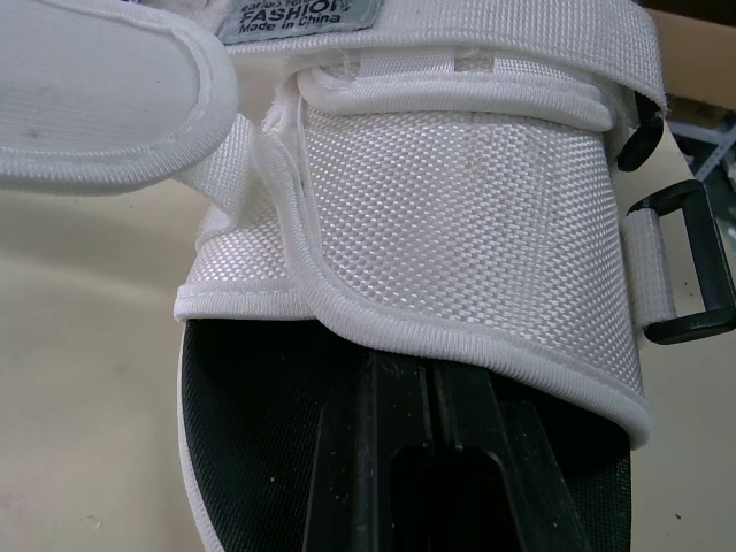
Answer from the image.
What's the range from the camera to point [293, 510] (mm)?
The depth is 83 millimeters.
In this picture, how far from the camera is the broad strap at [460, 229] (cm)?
8.0 centimeters or so.
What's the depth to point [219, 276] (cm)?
Depth: 9.8 centimeters.
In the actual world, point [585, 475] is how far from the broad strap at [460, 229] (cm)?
About 5.5 centimeters apart.
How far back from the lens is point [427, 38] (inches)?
Depth: 3.8 inches.
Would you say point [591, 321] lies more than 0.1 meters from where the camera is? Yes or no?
no
